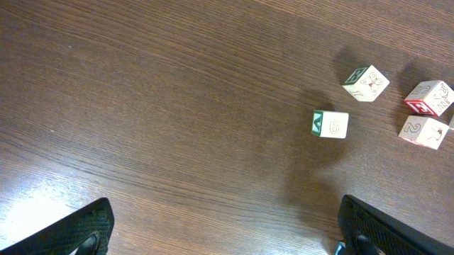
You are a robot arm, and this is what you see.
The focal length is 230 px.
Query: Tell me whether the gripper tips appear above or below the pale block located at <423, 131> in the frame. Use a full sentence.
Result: In the frame, the gripper tips are below the pale block located at <423, 131>.
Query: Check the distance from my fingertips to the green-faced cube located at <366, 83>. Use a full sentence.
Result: The distance from the fingertips to the green-faced cube located at <366, 83> is 24.5 cm.
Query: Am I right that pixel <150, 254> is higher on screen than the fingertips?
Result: No.
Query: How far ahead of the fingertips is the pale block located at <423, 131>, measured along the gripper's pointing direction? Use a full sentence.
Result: For the fingertips to be even with the pale block located at <423, 131>, the arm must advance 17.3 cm.
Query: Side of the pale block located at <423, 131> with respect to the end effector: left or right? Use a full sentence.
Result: To center on the pale block located at <423, 131>, the arm must translate right.
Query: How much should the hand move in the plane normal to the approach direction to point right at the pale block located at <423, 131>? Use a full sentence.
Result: Aligning the claw with the pale block located at <423, 131> in the end effector's frame takes 23.4 cm to the right and 5.0 cm down.
